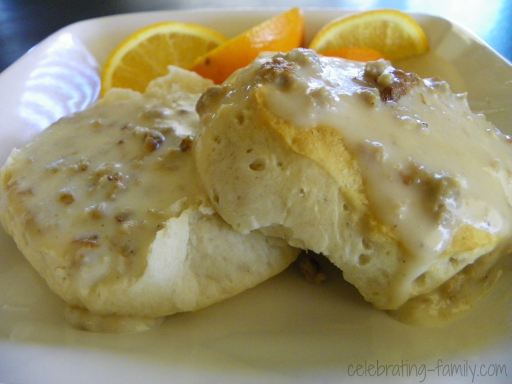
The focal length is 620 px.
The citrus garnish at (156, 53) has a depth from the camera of 30 centimeters.
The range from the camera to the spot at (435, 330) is 20 centimeters.
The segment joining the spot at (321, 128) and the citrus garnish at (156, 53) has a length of 14 centimeters.
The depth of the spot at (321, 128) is 20 centimeters.
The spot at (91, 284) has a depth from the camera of 20 centimeters.
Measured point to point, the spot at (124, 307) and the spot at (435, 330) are 10 centimeters apart.
